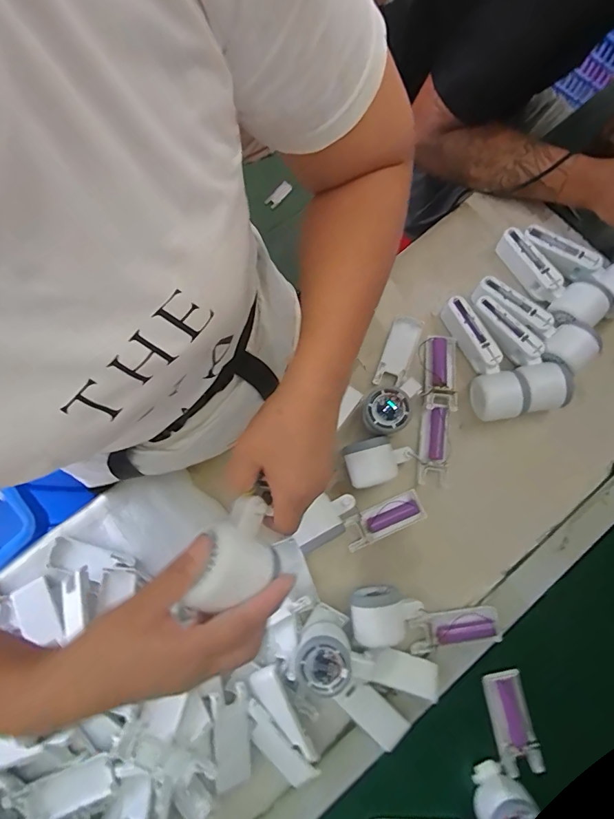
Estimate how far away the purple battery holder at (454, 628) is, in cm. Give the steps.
Endpoints: (409, 647), (499, 629)
Physical size ≈ 10.7 cm
Size in pixels = √((499 − 409)² + (647 − 629)²) = 92 px
Focal length ≈ 420 px
Depth = focal length × physical size / size in pixels = 420 × 10.7 / 92 = 48.8 cm
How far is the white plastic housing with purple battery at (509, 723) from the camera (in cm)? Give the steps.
Endpoints: (491, 673), (520, 776)
Physical size ≈ 12.2 cm
Size in pixels = √((520 − 491)² + (776 − 673)²) = 107 px
Depth = focal length × physical size / size in pixels = 420 × 12.2 / 107 = 47.9 cm
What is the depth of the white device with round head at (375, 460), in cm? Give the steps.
Endpoints: (346, 471), (413, 451)
Physical size ≈ 8.7 cm
Size in pixels = √((413 − 346)² + (471 − 451)²) = 70 px
Depth = focal length × physical size / size in pixels = 420 × 8.7 / 70 = 52.2 cm
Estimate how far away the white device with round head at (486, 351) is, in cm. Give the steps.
Endpoints: (459, 296), (504, 419)
Physical size ≈ 16.9 cm
Size in pixels = √((504 − 459)² + (419 − 296)²) = 131 px
Depth = focal length × physical size / size in pixels = 420 × 16.9 / 131 = 54.2 cm
